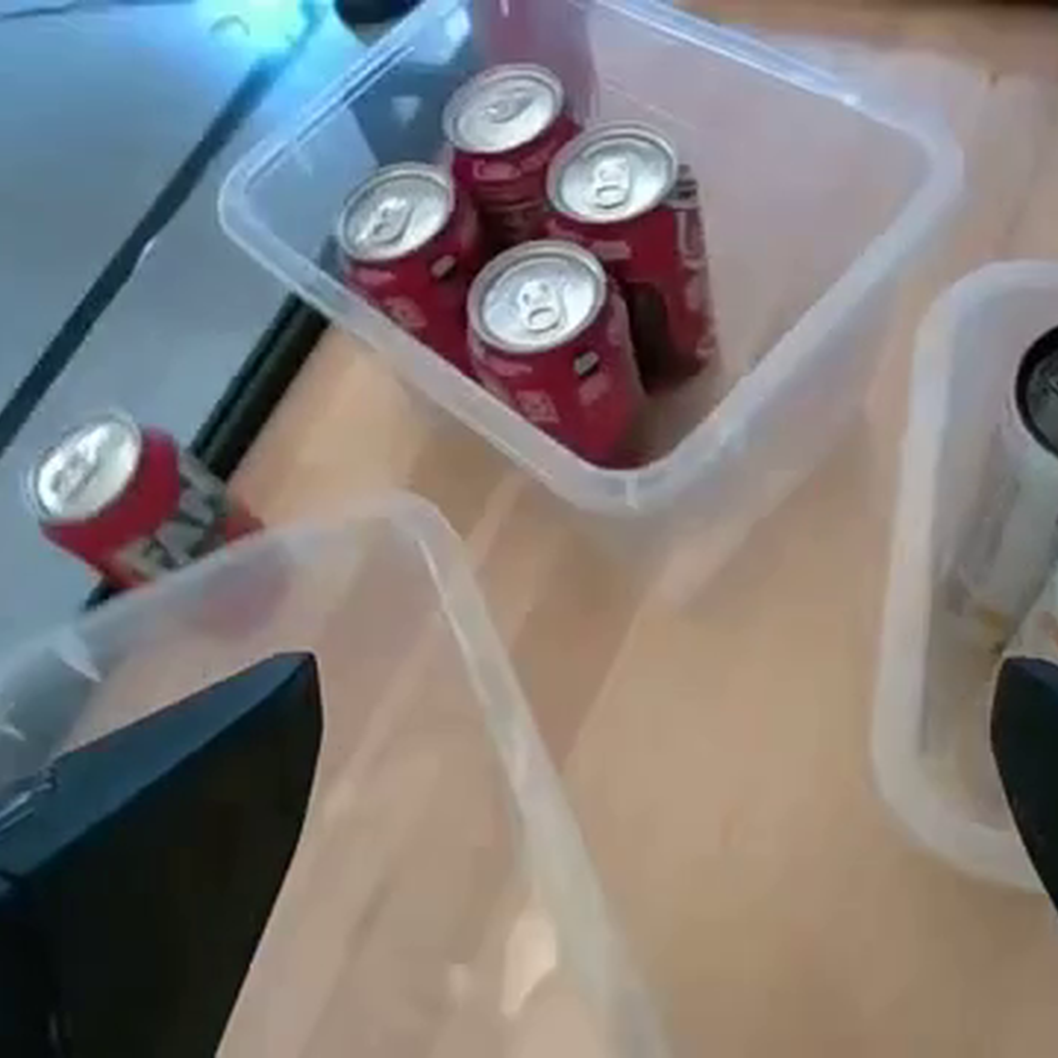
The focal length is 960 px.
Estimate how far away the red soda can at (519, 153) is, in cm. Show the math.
Actual size: about 5.2 cm
Opposite edges: (450, 165), (564, 146)
Apparent size = sqrt((564 - 450)^2 + (165 - 146)^2) = 116 px
Distance from the camera = focal length * actual size / apparent size = 960 * 5.2 / 116 = 43.0 cm
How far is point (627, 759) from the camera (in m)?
0.41
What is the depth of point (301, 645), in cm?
47.4
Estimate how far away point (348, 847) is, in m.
0.42
